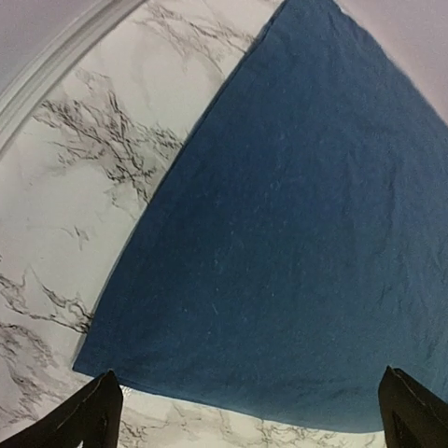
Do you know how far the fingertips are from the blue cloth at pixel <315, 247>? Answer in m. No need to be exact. about 0.22 m
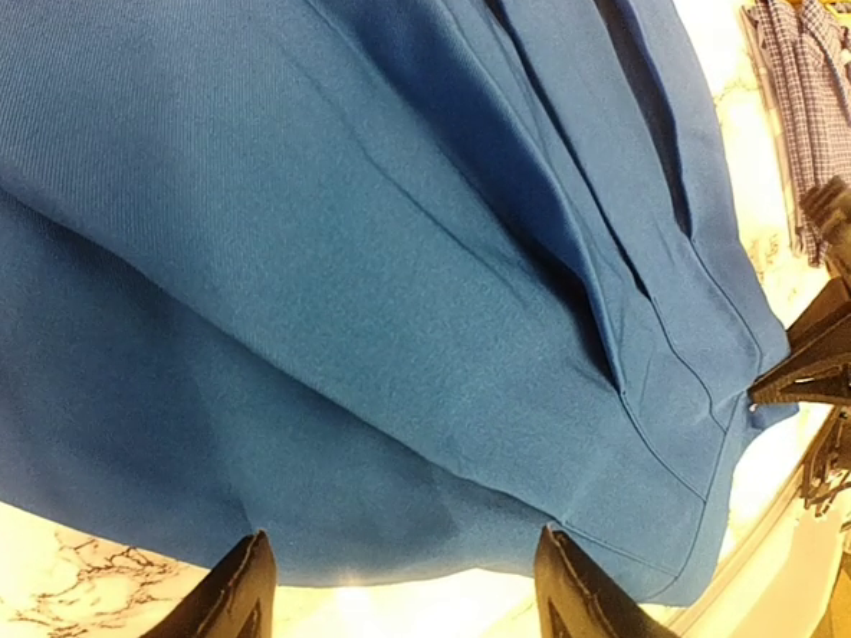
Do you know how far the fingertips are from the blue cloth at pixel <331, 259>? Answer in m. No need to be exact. about 0.08 m
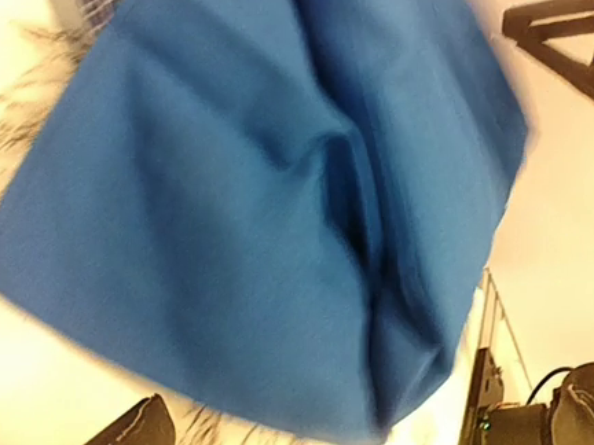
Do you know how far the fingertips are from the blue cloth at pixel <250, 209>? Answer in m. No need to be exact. about 0.07 m
